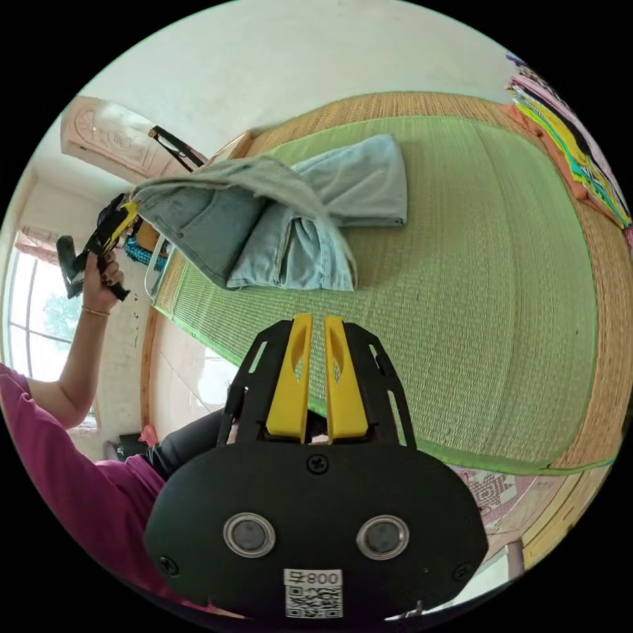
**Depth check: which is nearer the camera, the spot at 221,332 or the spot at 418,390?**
the spot at 418,390

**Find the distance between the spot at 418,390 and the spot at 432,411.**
3.9 centimetres

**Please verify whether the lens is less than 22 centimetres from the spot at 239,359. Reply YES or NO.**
NO

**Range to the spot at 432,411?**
22.1 centimetres

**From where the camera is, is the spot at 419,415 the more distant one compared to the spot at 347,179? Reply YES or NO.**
NO

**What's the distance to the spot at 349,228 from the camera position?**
34.6 centimetres

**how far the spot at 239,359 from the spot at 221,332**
11.5 centimetres

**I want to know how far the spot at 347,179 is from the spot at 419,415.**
50.4 centimetres

